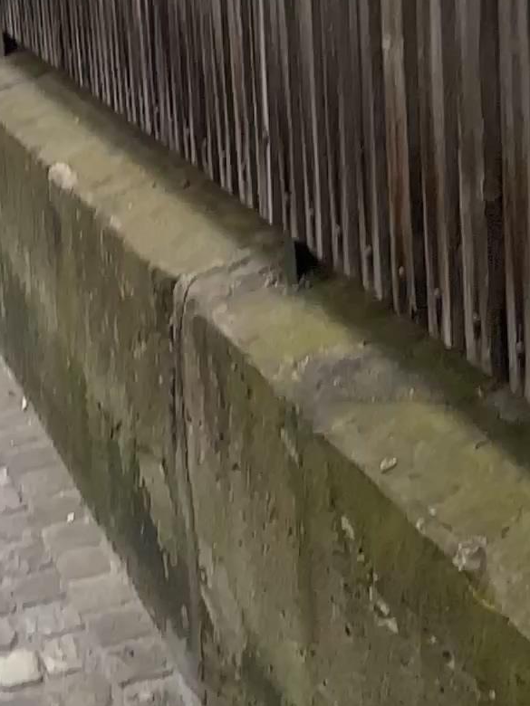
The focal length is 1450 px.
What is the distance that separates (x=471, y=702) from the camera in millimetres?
1441

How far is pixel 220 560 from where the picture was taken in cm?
214

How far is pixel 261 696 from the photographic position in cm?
206

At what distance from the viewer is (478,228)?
1477 millimetres

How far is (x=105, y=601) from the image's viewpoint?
2.59 m

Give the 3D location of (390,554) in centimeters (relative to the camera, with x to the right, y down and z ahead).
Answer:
(13, 21, 156)

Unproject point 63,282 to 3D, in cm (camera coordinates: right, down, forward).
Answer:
(-38, -13, 274)

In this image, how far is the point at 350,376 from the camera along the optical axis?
1.75 meters

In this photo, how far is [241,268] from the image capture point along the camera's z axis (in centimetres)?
211

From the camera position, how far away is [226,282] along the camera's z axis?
2.07 meters

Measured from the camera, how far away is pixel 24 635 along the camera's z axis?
8.27 ft
